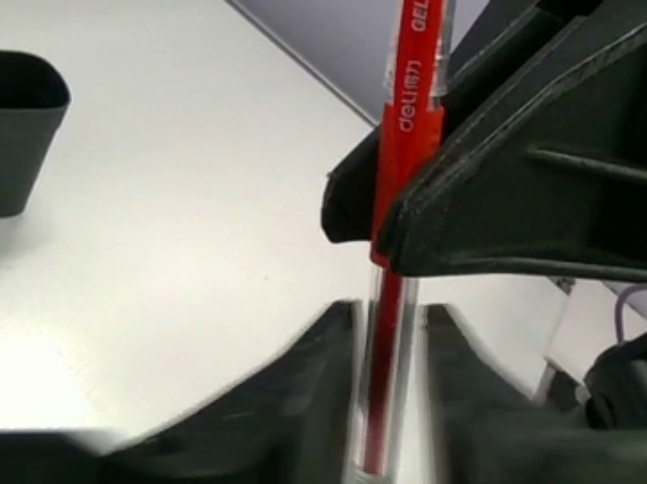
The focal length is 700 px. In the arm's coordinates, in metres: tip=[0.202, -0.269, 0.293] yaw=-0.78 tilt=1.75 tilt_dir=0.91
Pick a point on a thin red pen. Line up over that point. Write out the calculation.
Thin red pen: at (417, 66)
Spot straight below the gripper: (388, 314)
Error right in the image: about -0.025 m (measured parallel to the ground, though from here the point appears right of the landing spot)
Error up in the image: about 0.001 m
Image right, in the arm's axes = (cos(yaw), sin(yaw)) = (cos(-0.78), sin(-0.78)) = (0.711, -0.703)
Image up, in the arm's axes = (-sin(yaw), cos(yaw)) = (0.703, 0.711)
Move = error right * image right + error up * image up = -0.025 * (0.711, -0.703) + 0.001 * (0.703, 0.711) = (-0.017, 0.018) m
New position = tip + move = (0.202, -0.269) + (-0.017, 0.018) = (0.185, -0.251) m
Length of the move = sqrt((-0.017)^2 + 0.018^2) = 0.025 m
Already lined up (within 0.02 m)? 0.025 >= 0.02, so no
